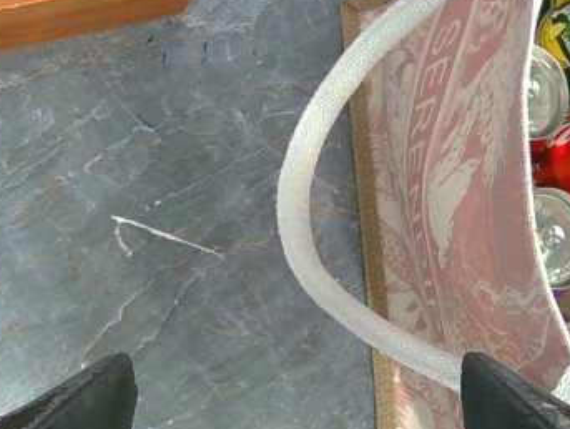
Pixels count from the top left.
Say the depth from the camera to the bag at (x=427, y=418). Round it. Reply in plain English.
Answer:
Somewhere near 40cm.
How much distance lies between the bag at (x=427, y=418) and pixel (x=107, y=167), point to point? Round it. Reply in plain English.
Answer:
roughly 25cm
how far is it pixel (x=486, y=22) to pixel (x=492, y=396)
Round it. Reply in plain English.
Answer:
It comes to 14cm.
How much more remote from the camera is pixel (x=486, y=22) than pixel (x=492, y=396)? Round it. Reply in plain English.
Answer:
Looks like 10cm.
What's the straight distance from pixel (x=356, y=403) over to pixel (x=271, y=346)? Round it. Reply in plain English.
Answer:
It comes to 7cm.
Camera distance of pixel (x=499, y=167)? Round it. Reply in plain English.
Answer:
Approximately 20cm.
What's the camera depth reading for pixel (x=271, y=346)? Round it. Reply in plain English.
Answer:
39cm.
